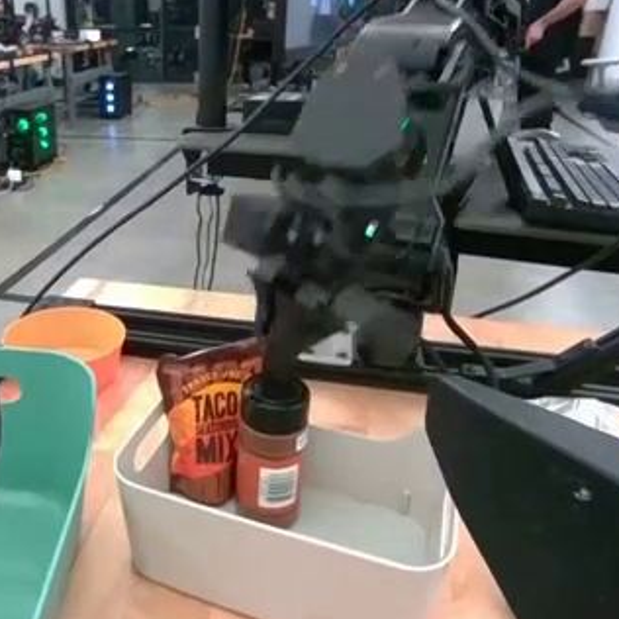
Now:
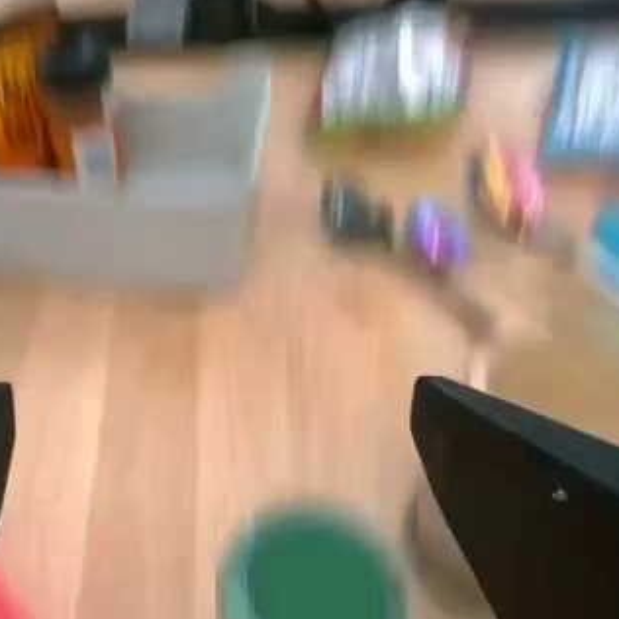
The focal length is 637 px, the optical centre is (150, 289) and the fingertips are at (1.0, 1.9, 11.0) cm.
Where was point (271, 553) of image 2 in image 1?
out of view
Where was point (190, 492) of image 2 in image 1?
out of view
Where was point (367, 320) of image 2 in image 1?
out of view
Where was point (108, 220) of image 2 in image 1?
[295, 562]
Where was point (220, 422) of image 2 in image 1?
out of view
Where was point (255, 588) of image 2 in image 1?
out of view
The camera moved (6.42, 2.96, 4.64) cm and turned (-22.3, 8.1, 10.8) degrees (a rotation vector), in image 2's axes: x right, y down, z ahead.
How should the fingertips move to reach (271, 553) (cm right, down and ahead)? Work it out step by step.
In image 1: out of view, so can't triangulate
Depth by eye ≈ 16.0 cm
Right of the camera = (x - centre x) × depth / focal length = (271 - 150) × 16.0 / 637 = 3.0 cm
Down from the camera = (y - centre y) × depth / focal length = (553 - 289) × 16.0 / 637 = 6.6 cm
From the fingertips = (right, down, depth) - fingertips = (3.0, 6.6, 16.0) - (1.0, 1.9, 11.0) = (2.0, 4.7, 5.0) cm
If I closed now, would that point be between the fingertips? no
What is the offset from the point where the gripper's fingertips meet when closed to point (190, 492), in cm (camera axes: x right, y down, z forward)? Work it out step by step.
In image 1: out of view, so can't triangulate
Depth by eye ≈ 28.6 cm
Right of the camera = (x - centre x) × depth / focal length = (190 - 150) × 28.6 / 637 = 1.8 cm
Down from the camera = (y - centre y) × depth / focal length = (492 - 289) × 28.6 / 637 = 9.1 cm
From the fingertips = (right, down, depth) - fingertips = (1.8, 9.1, 28.6) - (1.0, 1.9, 11.0) = (0.8, 7.2, 17.6) cm
If I closed now, would that point be between the fingertips? no
